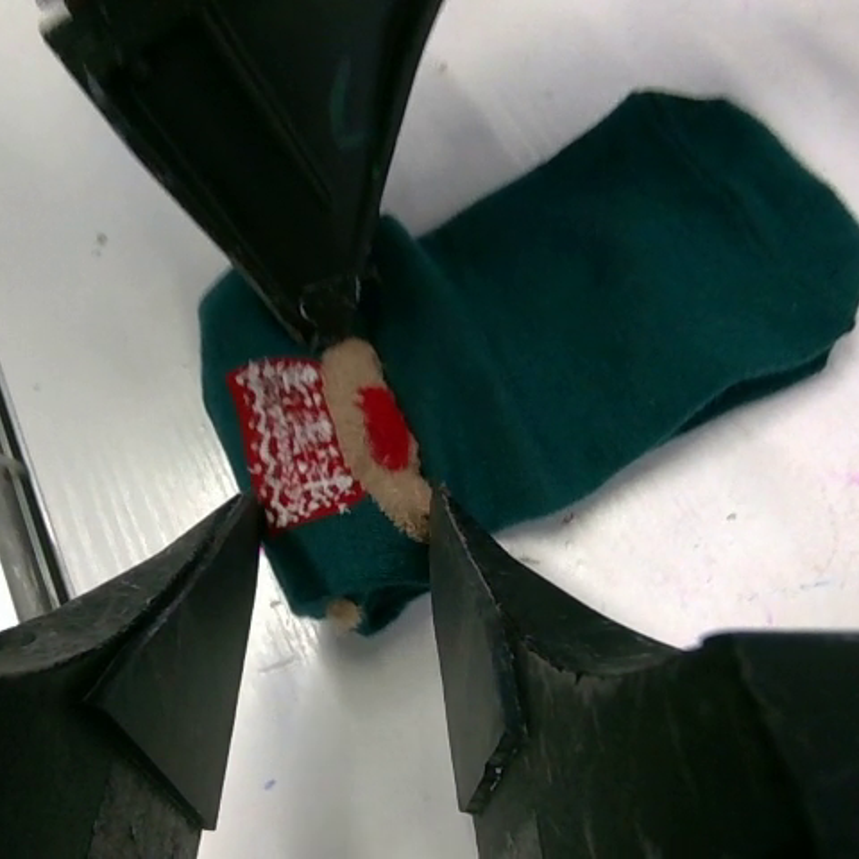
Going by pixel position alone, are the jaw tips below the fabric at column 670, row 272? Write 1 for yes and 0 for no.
1
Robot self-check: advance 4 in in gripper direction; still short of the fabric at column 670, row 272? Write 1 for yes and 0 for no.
0
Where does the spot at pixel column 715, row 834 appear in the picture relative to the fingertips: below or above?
below
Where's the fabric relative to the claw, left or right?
right
